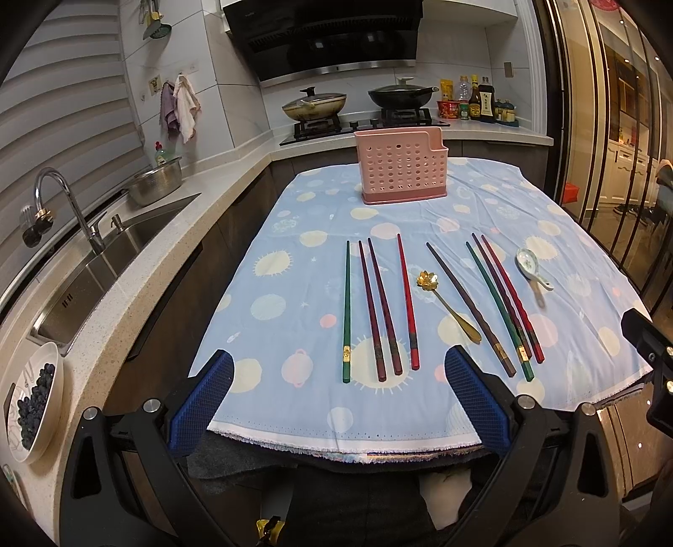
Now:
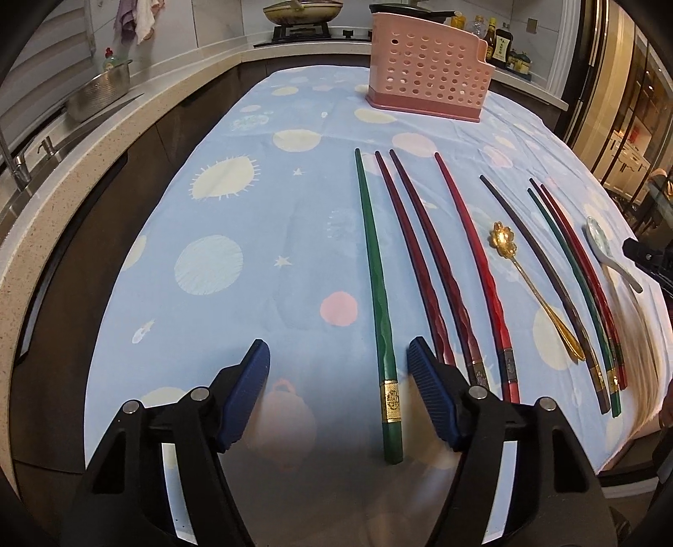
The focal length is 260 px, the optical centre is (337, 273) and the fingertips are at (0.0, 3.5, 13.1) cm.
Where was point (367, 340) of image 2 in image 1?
[339, 332]
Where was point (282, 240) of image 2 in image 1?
[304, 295]
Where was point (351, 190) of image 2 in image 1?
[340, 267]
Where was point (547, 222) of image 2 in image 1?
[474, 262]
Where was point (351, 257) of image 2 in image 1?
[335, 300]
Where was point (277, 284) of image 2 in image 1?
[301, 313]
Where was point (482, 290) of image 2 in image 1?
[405, 308]
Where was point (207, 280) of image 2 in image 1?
[267, 313]
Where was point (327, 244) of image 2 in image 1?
[325, 295]
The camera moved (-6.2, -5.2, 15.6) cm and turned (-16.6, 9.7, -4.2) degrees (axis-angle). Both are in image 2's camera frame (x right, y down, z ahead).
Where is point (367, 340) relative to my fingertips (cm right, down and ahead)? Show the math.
Same point in image 1: (339, 332)
Lens distortion: small
Without the rotation = (339, 332) rotated by (16.6, -9.7, 4.2) degrees = (293, 254)
Shift in y = 254 - 340 = -86 px
Pixels from centre = 254 - 273 = -19 px
Depth = (focal length * move down - pixels from centre * move ahead) / shift = (260 * (-5.2) - (-19) * 15.6) / (-86) = (-1352 - (-296.4)) / (-86) = -1055.6 / (-86) = 12.3 cm
Right of the camera = (x - centre x) * depth / focal length = (367 - 337) * 12.3 / 260 = 1.4 cm
Down from the camera = (y - centre y) * depth / focal length = (340 - 273) * 12.3 / 260 = 3.2 cm
From the fingertips = (right, down, depth) - fingertips = (1.4, 3.2, 12.3) - (0.0, 3.5, 13.1) = (1.4, -0.3, -0.8) cm
Between the fingers? yes
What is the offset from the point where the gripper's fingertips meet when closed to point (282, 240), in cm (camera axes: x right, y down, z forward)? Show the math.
Same point in image 1: (304, 295)
Lens distortion: small
Without the rotation = (304, 295) rotated by (16.6, -9.7, 4.2) degrees = (258, 214)
Shift in y = 214 - 240 = -26 px
Pixels from centre = 214 - 273 = -59 px
Depth = (focal length * move down - pixels from centre * move ahead) / shift = (260 * (-5.2) - (-59) * 15.6) / (-26) = (-1352 - (-920.4)) / (-26) = -431.6 / (-26) = 16.6 cm
Right of the camera = (x - centre x) * depth / focal length = (282 - 337) * 16.6 / 260 = -3.5 cm
Down from the camera = (y - centre y) * depth / focal length = (240 - 273) * 16.6 / 260 = -2.1 cm
From the fingertips = (right, down, depth) - fingertips = (-3.5, -2.1, 16.6) - (0.0, 3.5, 13.1) = (-3.5, -5.6, 3.5) cm
Between the fingers? no
